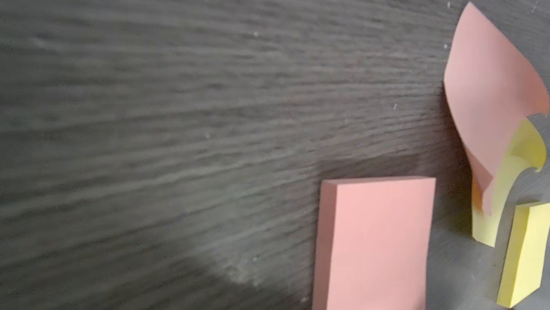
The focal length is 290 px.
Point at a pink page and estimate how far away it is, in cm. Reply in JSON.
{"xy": [375, 213], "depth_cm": 8.8}
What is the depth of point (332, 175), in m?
0.086
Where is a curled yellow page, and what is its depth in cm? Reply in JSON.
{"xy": [525, 154], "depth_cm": 17.8}
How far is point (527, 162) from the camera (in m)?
0.183
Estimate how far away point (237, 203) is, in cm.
6.8
